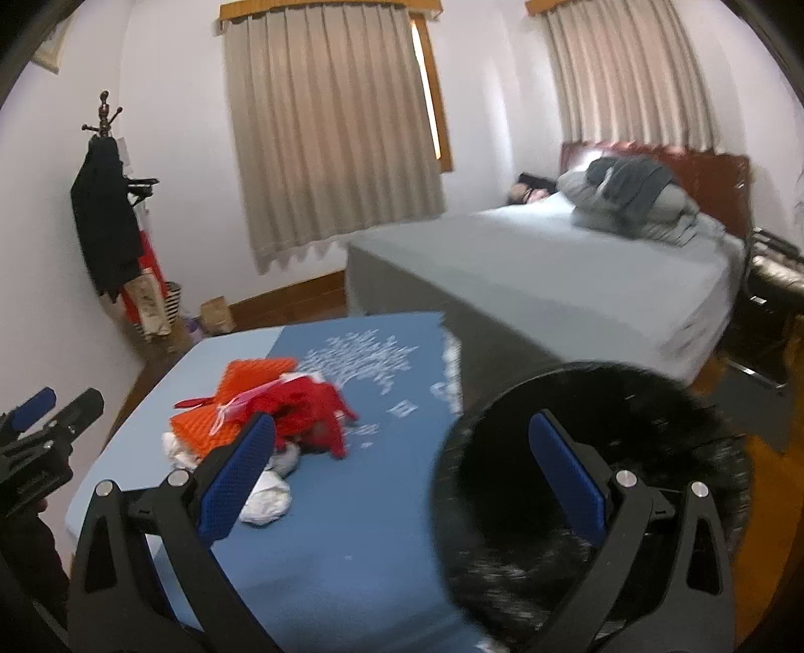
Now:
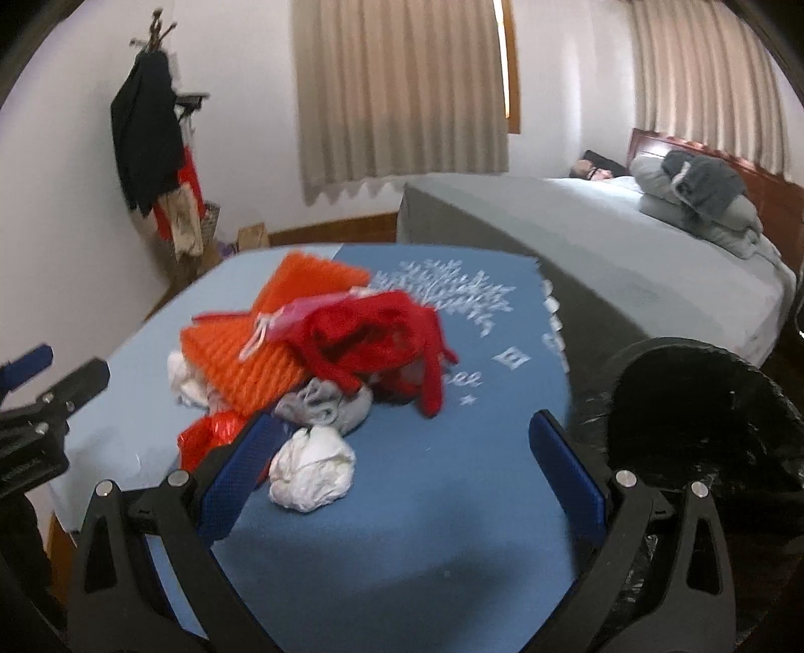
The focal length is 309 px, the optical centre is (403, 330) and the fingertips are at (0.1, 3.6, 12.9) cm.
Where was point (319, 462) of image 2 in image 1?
[262, 491]
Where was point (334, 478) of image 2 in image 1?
[275, 501]
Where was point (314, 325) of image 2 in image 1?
[252, 409]
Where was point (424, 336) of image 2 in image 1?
[323, 407]
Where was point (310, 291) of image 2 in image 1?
[250, 384]
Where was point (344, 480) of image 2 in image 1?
[283, 503]
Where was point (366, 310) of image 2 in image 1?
[281, 395]
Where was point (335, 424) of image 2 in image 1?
[275, 469]
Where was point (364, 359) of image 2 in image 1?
[287, 427]
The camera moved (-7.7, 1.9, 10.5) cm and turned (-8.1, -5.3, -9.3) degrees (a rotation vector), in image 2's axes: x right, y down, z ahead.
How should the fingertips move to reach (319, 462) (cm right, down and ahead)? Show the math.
Match in image 1: (262, 491)
Lens distortion: too large to triangulate
Estimated depth ≈ 14.9 cm
Right of the camera ≈ -4.5 cm
Down from the camera ≈ 7.0 cm
Offset = (right, down, depth) - fingertips = (-4.5, 7.0, 14.9) - (0.1, 3.6, 12.9) = (-4.6, 3.4, 2.0) cm
Would closing now pinch that exact spot? no
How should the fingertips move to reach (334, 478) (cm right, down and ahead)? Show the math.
Match in image 1: (275, 501)
Lens distortion: too large to triangulate
Estimated depth ≈ 15.4 cm
Right of the camera ≈ -3.8 cm
Down from the camera ≈ 8.2 cm
Offset = (right, down, depth) - fingertips = (-3.8, 8.2, 15.4) - (0.1, 3.6, 12.9) = (-3.9, 4.6, 2.5) cm
Would closing now pinch that exact spot? no
